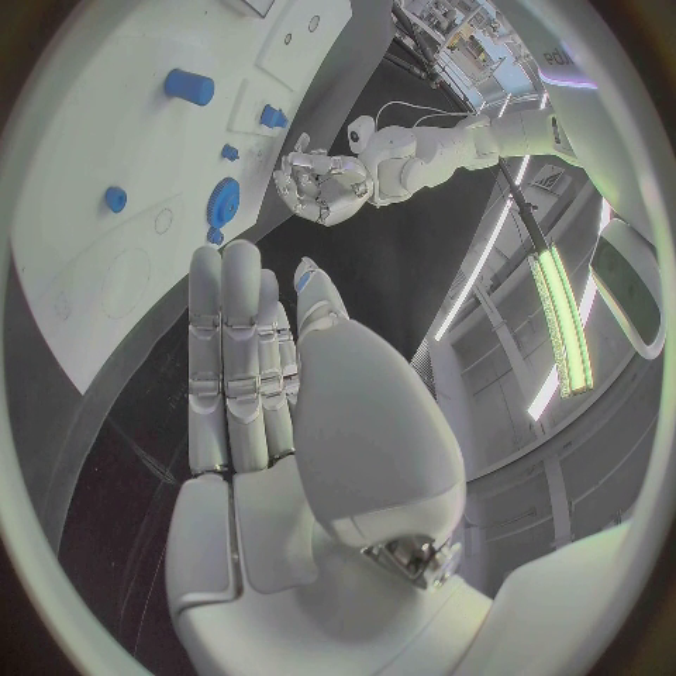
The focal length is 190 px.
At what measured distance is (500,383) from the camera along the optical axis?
6.279 feet

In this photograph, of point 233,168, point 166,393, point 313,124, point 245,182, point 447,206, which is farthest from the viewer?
point 447,206

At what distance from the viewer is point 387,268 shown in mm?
1162

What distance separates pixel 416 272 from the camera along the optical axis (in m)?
1.17

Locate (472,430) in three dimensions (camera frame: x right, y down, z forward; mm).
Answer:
(1785, 941, 1903)

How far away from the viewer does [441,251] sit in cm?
112.1

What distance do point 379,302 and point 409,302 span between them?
0.21 metres

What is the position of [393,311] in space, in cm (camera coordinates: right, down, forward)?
(42.9, -14.2, 126.5)

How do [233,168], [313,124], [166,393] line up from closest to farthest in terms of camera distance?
[233,168]
[313,124]
[166,393]

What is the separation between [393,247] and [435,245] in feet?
1.02

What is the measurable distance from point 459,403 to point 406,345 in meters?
1.30

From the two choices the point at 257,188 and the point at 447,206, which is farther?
the point at 447,206

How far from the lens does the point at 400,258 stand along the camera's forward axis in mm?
1140

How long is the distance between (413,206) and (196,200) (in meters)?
1.21

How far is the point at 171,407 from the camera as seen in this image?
1.694 ft

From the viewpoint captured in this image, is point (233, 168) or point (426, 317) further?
point (426, 317)

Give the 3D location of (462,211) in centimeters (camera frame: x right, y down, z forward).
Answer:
(92.4, -71.0, 103.7)

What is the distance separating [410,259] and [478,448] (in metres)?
2.17

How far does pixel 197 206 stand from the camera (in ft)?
0.58

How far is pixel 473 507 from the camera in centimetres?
121.6

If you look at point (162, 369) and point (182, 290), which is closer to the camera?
point (182, 290)

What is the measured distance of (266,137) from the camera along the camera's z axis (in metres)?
0.22

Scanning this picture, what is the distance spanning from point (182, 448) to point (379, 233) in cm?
130.8
